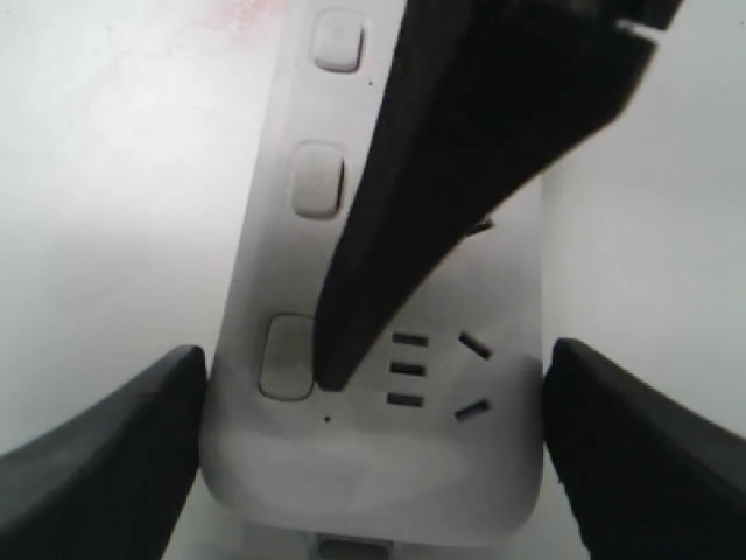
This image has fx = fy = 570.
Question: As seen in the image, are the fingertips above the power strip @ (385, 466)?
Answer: Yes.

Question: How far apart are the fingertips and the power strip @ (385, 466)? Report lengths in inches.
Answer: I'd put it at 0.6 inches.

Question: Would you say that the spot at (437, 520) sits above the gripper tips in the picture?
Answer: No.

